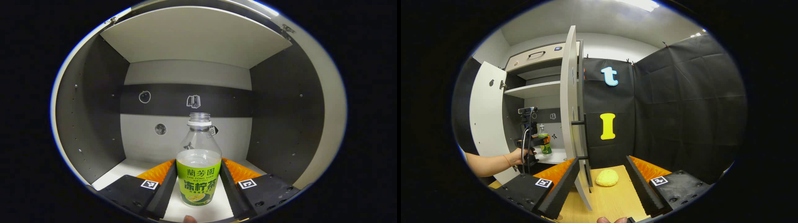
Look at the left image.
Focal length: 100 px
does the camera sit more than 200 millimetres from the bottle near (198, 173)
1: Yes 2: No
2
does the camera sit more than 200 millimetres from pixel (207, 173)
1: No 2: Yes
1
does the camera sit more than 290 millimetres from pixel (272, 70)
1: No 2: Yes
1
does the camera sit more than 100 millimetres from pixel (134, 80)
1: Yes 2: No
1
